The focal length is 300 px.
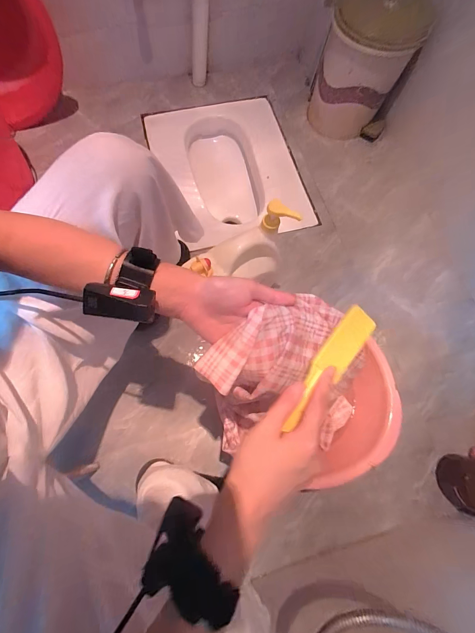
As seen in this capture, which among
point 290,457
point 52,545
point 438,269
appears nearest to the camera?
point 290,457

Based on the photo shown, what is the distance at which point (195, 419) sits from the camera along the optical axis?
720 mm

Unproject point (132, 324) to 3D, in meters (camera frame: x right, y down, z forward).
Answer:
(-0.208, 0.012, 0.572)

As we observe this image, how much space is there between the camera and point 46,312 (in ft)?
1.169

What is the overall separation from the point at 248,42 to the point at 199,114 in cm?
27.8

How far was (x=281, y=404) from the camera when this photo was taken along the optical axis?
31.6 centimetres

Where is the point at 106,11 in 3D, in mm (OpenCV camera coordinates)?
(-394, -909, 786)

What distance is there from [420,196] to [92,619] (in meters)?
1.153

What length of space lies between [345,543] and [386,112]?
116.1 centimetres

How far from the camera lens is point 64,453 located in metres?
0.646

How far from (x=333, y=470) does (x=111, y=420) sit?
1.563 feet

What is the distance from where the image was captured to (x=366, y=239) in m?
0.885

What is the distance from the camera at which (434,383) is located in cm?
82.0

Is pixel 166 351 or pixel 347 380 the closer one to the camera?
pixel 347 380

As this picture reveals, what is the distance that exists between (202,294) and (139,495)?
463 millimetres

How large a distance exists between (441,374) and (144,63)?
4.274ft

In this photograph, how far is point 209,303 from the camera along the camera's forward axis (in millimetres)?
325

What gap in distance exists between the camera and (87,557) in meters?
0.336

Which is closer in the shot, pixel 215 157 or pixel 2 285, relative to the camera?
pixel 2 285

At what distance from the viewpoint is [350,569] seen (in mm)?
639

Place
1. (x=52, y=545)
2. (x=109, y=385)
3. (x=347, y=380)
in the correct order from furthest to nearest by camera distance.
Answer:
(x=109, y=385)
(x=347, y=380)
(x=52, y=545)

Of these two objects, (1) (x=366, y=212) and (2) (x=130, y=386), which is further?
(1) (x=366, y=212)

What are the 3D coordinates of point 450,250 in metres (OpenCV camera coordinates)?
(0.603, -0.196, 0.912)
